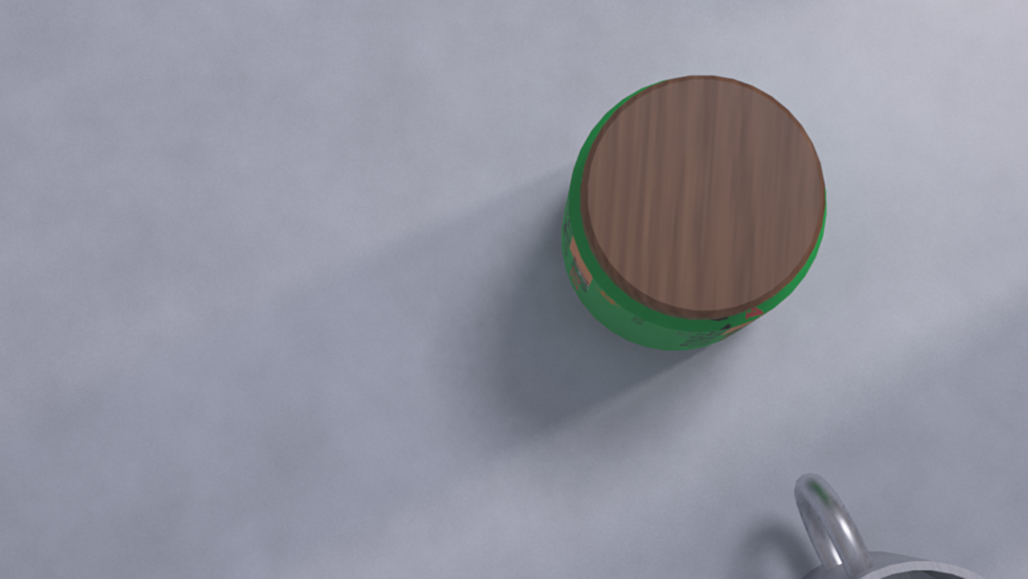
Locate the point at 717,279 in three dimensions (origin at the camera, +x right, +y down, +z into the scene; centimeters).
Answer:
(6.6, -0.3, 60.7)

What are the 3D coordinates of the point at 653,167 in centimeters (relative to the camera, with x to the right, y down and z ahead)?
(4.6, -4.0, 61.1)

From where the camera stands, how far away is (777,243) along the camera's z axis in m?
0.61

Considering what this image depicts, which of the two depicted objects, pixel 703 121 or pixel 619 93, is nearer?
pixel 703 121

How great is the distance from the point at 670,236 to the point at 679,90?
0.05 m

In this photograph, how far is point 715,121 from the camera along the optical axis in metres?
0.61

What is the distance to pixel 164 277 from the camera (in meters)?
0.73

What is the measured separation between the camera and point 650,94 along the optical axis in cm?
61.3

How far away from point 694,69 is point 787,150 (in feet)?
0.43

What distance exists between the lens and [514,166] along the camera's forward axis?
28.78 inches

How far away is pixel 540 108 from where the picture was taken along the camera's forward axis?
28.87 inches

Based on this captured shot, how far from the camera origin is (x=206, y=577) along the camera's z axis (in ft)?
2.35

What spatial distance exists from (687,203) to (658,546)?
0.544 ft

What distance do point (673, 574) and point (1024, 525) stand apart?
137mm

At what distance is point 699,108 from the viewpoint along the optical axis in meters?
0.61

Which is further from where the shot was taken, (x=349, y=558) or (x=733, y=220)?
(x=349, y=558)
